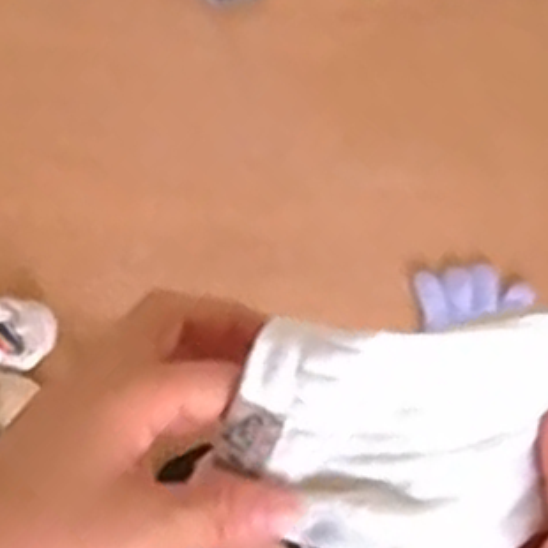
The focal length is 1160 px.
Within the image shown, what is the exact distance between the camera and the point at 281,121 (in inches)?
39.89

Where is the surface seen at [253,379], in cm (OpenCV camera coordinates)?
(-0.7, 3.4, 39.2)

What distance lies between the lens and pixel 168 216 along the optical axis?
966 millimetres

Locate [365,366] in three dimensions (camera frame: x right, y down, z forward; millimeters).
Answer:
(28, 29, 382)

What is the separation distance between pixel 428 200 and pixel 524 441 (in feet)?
2.081

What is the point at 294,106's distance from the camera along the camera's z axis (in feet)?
3.339

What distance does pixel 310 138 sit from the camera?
39.83 inches

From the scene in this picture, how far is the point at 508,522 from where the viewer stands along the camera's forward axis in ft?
1.271

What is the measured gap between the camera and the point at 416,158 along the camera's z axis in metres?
1.028

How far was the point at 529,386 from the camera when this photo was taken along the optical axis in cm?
39.3

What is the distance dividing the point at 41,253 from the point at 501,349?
615 millimetres

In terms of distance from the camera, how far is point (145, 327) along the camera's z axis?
1.386 feet

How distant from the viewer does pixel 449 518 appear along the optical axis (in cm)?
38.1

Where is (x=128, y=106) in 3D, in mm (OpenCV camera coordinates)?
(-129, -148, 1018)
